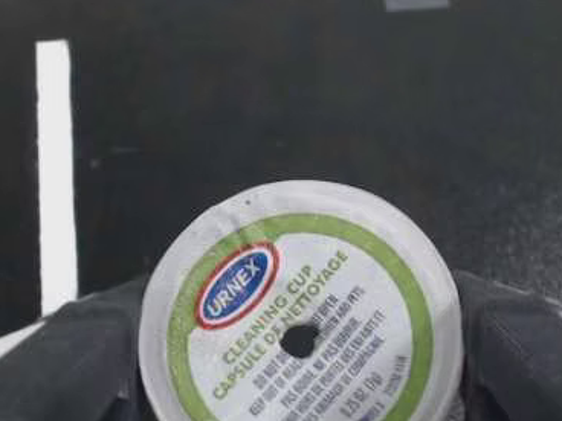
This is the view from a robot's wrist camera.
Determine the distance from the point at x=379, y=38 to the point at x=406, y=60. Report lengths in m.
0.010 m
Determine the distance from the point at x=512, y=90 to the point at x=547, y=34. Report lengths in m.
0.020 m
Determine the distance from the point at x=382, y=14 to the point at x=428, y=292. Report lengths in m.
0.167 m
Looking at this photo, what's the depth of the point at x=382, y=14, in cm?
26.7 cm
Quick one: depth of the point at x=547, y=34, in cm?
26.5 cm
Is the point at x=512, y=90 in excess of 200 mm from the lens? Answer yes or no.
yes
